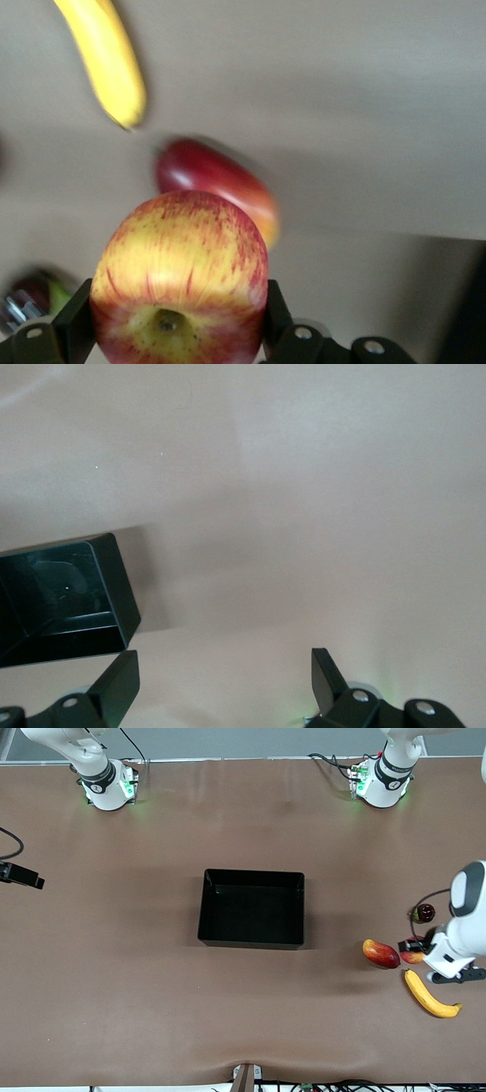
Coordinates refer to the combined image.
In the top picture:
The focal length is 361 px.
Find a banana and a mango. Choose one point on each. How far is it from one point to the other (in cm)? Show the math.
Banana: pixel (92, 31), depth ≈ 26.1 cm
Mango: pixel (222, 185), depth ≈ 27.8 cm
Difference in the image plane ≈ 14.8 cm
Depth difference = 27.8 − 26.1 = 1.7 cm
Total distance = √(difference in the image plane² + depth difference²) = √(14.8² + 1.7²) = 14.9 cm
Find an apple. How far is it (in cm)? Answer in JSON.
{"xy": [180, 286], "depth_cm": 11.6}
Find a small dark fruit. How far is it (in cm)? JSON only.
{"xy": [27, 296], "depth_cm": 32.3}
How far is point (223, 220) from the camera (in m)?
0.134
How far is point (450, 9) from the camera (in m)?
0.285
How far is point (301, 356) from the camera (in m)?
0.099
